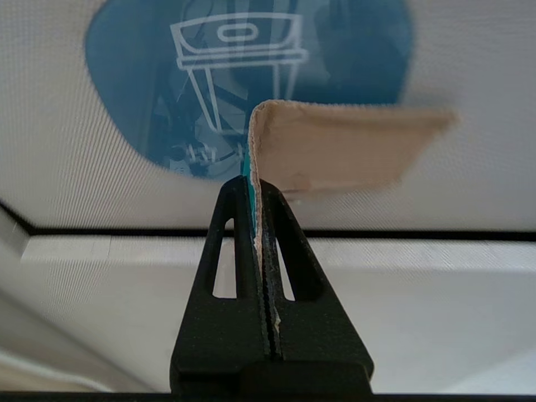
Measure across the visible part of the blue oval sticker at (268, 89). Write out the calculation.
True span ~ 9.5 cm
Edge pixels: (97, 89), (401, 89)
Apparent span = 401 - 97 = 304 px
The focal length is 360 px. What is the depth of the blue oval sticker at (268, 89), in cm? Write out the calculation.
Distance = focal length * true span / apparent span = 360 * 9.5 / 304 = 11.2 cm
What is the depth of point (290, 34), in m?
0.096
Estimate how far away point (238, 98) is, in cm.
11.5
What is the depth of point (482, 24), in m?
0.093
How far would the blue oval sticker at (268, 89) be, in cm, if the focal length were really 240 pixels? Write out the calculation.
Distance = focal length * true span / apparent span = 240 * 9.5 / 304 = 7.5 cm
